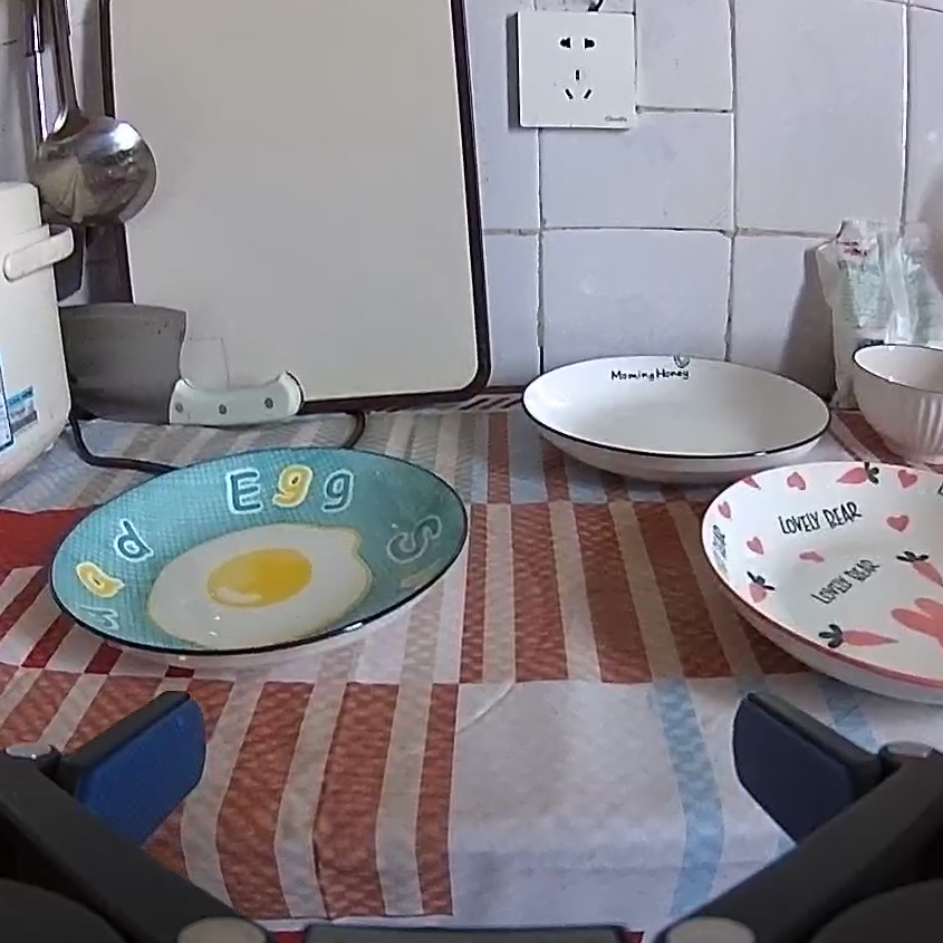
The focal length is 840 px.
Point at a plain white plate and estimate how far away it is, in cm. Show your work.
Location: (675, 420)
Opposite edges: (526, 413), (827, 426)
Span in the image = sqrt((827 - 526)**2 + (426 - 413)**2) = 301 px
Physical span ~ 19.2 cm
Distance = focal length * physical span / span in the image = 840 * 19.2 / 301 = 53.6 cm
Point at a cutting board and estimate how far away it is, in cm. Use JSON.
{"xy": [296, 185], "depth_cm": 55.6}
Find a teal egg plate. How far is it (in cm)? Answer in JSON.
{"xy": [259, 559], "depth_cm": 40.3}
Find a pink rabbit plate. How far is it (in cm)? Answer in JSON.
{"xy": [910, 579], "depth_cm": 35.5}
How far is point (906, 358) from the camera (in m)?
0.54
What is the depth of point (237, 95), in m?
0.53
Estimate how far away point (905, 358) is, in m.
0.54
